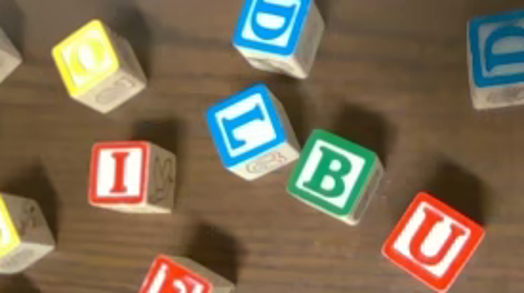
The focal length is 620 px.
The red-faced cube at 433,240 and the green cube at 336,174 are 5 cm apart.
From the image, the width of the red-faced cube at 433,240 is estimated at 3 cm.
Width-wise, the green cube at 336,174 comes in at 3 cm.
